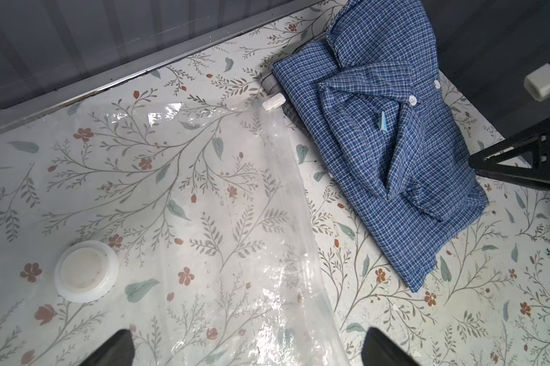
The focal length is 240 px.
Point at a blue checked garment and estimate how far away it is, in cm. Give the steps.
Location: (402, 173)
Edges: (336, 17), (457, 233)
Size in pixels = √((457 − 336)² + (233 − 17)²) = 248 px
True size ≈ 32.6 cm
Distance from the camera = focal length × true size / size in pixels = 240 × 32.6 / 248 = 31.5 cm
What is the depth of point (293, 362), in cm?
24.8
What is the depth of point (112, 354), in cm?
8.1
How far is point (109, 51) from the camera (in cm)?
31.2
